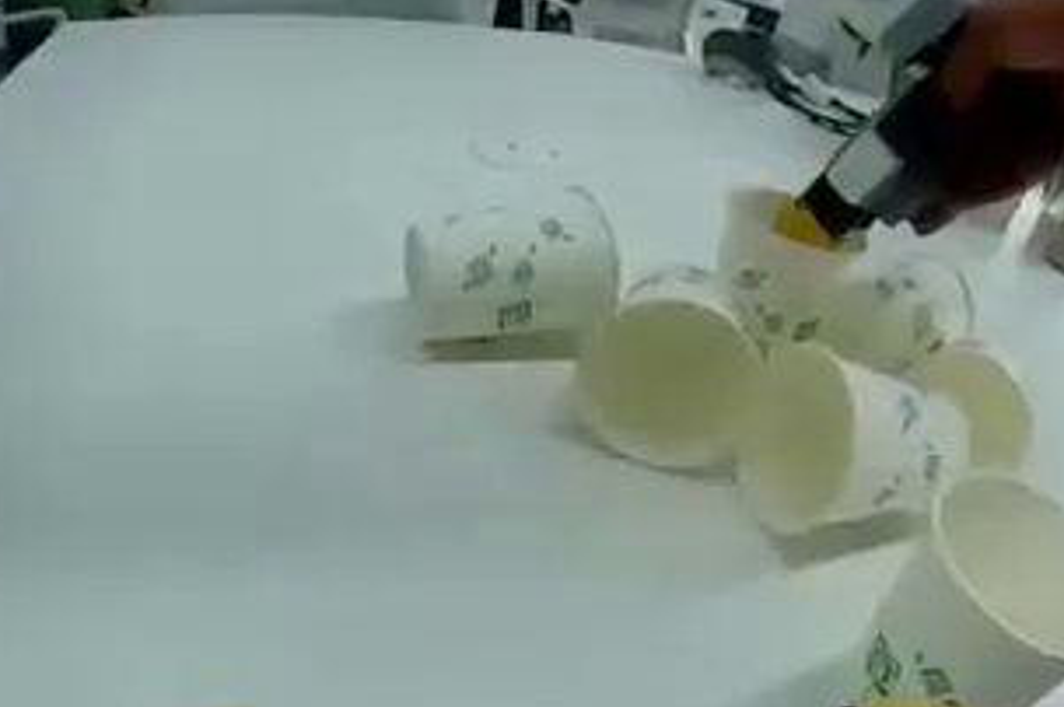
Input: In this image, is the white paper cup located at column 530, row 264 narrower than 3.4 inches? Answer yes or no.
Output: yes
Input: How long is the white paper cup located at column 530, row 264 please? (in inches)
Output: Estimated 3.7 inches.
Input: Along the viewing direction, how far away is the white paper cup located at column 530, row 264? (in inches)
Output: That's 12.6 inches.
